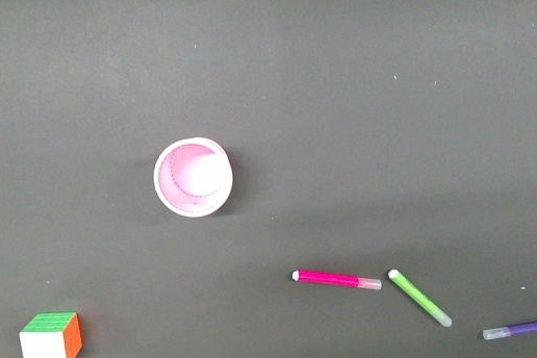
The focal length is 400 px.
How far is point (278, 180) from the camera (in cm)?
56.5
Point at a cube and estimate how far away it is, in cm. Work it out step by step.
Location: (50, 339)
Opposite edges: (20, 340), (81, 340)
Apparent size = 81 − 20 = 61 px
True size ≈ 8.6 cm
Depth = focal length × true size ÷ apparent size = 400 × 8.6 ÷ 61 = 56.4 cm
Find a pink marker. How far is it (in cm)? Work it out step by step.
Location: (309, 277)
Opposite edges: (292, 274), (381, 285)
Apparent size = √((381 − 292)² + (285 − 274)²) = 90 px
True size ≈ 13.6 cm
Depth = focal length × true size ÷ apparent size = 400 × 13.6 ÷ 90 = 60.4 cm
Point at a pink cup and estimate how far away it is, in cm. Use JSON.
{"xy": [194, 171], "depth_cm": 55.5}
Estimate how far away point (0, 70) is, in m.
0.520
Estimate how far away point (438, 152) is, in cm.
55.5
